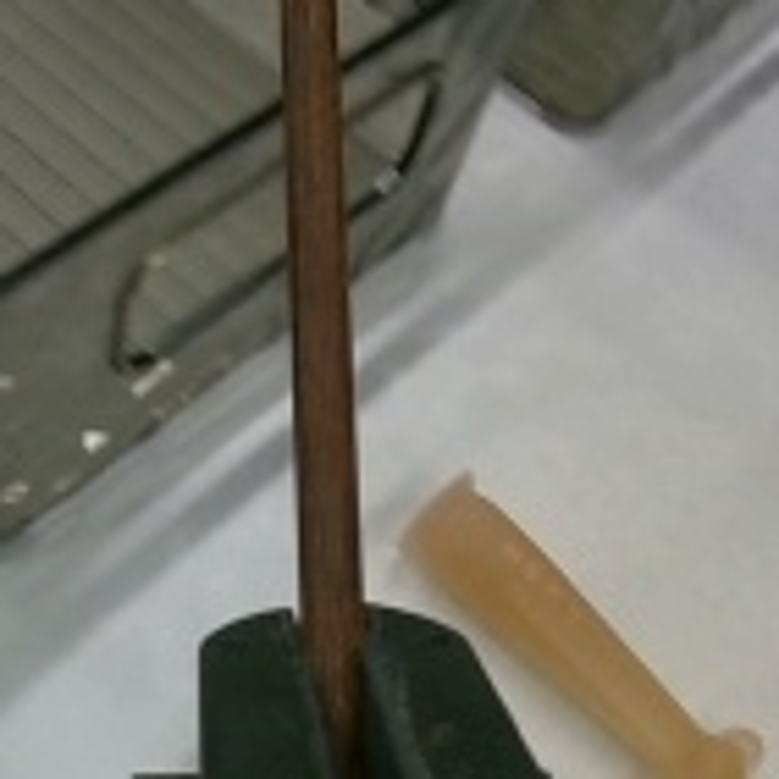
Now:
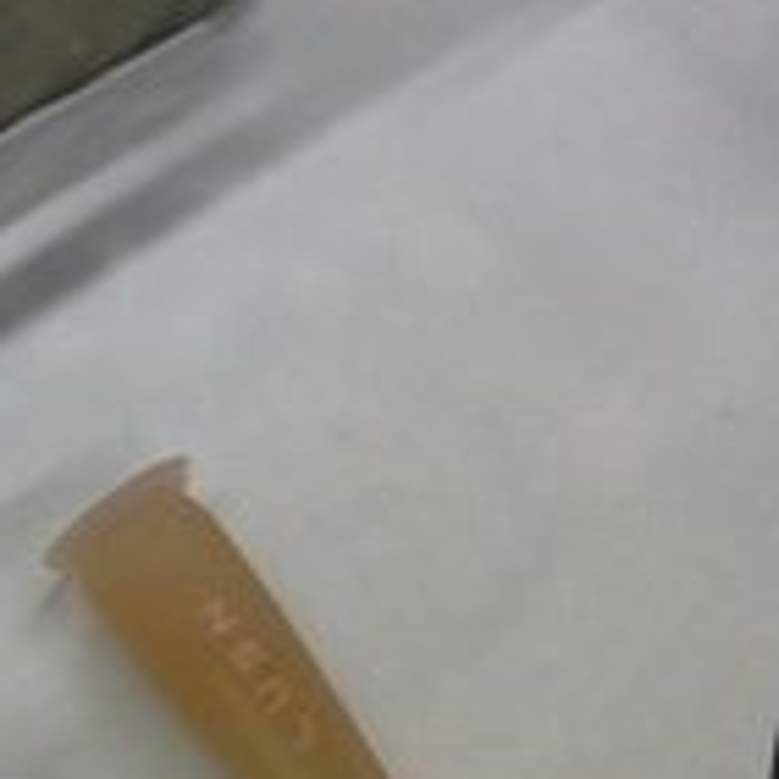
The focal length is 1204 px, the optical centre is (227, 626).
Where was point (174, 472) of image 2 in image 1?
[466, 479]
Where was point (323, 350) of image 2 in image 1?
[525, 418]
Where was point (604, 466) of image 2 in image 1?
[711, 470]
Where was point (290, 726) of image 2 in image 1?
[559, 617]
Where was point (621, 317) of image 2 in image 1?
[703, 382]
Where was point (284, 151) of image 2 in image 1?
[478, 307]
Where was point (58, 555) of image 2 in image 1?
[399, 541]
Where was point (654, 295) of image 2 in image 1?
[722, 367]
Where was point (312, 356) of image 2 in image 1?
[519, 422]
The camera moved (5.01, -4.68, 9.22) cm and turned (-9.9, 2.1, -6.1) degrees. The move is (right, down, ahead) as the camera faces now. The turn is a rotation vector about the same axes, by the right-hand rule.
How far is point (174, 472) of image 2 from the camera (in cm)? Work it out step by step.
Same point in image 1: (466, 479)
Lens distortion: small
Corrected for the turn = (466, 479) rotated by (9.9, -2.1, 6.1) degrees = (454, 288)
Disparity in x = 454 - 174 = 280 px
Pixels from centre = 454 - 227 = 227 px
Depth = (focal length * move right - pixels from centre * move ahead) / disparity = (1204 * 5.01 - 227 * 9.22) / 280 = (6032.04 - 2092.94) / 280 = 3939.1 / 280 = 14.1 cm
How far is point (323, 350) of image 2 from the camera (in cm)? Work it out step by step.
Same point in image 1: (525, 418)
Lens distortion: small
Corrected for the turn = (525, 418) rotated by (9.9, -2.1, 6.1) degrees = (523, 231)
Disparity in x = 523 - 323 = 200 px
Pixels from centre = 523 - 227 = 296 px
Depth = (focal length * move right - pixels from centre * move ahead) / disparity = (1204 * 5.01 - 296 * 9.22) / 200 = (6032.04 - 2729.12) / 200 = 3302.92 / 200 = 16.5 cm
